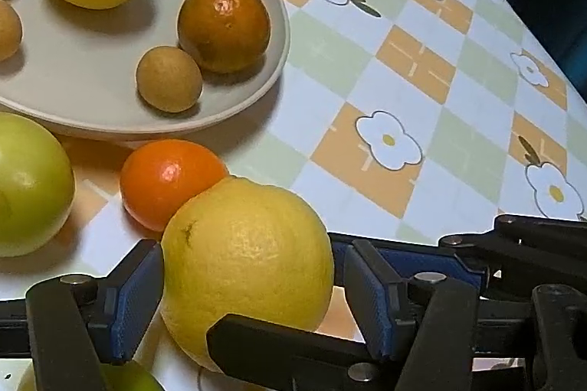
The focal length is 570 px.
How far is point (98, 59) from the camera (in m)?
0.26
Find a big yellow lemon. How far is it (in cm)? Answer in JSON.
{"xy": [247, 259], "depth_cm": 15.0}
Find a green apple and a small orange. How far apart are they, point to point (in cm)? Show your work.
Green apple: pixel (6, 187), depth ~ 15.8 cm
Small orange: pixel (171, 183), depth ~ 19.9 cm
Offset in the image plane ~ 4.4 cm
Depth offset = 19.9 - 15.8 = 4.1 cm
Distance = sqrt(offset in the image plane**2 + depth offset**2) = sqrt(4.4**2 + 4.1**2) = 6.0 cm
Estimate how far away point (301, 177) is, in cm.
26.6
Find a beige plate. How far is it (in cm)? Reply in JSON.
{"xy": [83, 53], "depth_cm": 25.4}
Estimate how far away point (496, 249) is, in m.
0.17
